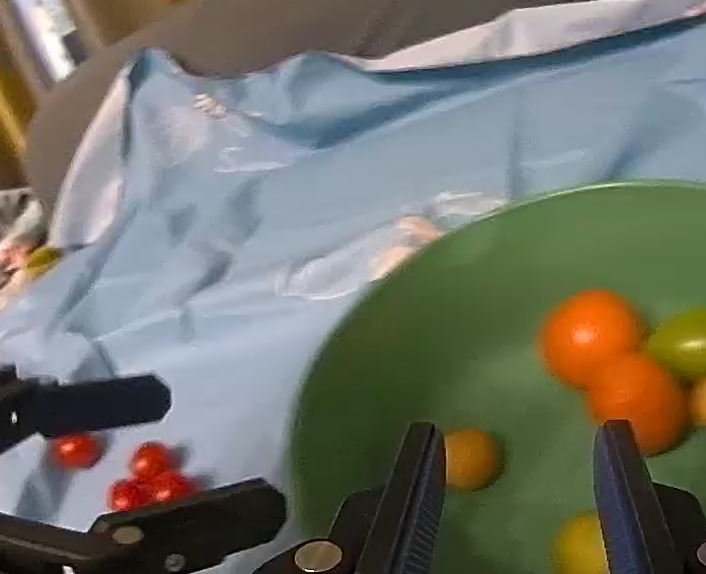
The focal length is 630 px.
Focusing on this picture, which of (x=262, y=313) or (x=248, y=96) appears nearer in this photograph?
(x=262, y=313)

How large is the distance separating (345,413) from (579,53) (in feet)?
1.465

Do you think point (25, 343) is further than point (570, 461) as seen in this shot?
Yes

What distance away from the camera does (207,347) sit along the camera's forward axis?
0.441 meters

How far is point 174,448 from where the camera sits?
381mm

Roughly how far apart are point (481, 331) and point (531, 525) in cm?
9.5

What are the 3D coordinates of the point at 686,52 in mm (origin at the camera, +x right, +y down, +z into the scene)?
(278, -208, 457)

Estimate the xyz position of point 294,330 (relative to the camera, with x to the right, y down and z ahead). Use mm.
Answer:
(-39, 28, 405)

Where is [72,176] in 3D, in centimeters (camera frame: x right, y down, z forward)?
(-37.5, -13.6, 75.3)

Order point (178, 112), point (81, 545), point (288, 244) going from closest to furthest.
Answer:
point (81, 545) → point (288, 244) → point (178, 112)

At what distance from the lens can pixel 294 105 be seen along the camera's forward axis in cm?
62.2

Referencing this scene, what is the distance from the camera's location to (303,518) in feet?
0.626

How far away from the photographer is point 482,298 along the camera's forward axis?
0.926 ft

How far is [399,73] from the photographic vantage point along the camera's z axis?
0.600 m

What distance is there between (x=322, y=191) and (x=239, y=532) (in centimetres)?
43.5

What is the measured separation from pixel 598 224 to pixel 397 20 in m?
0.423

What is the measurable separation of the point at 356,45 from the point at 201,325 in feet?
1.110

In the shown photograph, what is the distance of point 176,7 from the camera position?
744 mm

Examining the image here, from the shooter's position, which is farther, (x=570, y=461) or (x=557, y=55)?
(x=557, y=55)

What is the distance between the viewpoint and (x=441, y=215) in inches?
15.75

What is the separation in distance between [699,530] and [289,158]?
24.73 inches

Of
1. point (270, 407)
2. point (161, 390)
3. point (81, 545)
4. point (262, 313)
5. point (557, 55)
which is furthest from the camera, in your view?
point (557, 55)

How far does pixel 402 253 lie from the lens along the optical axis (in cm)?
36.4
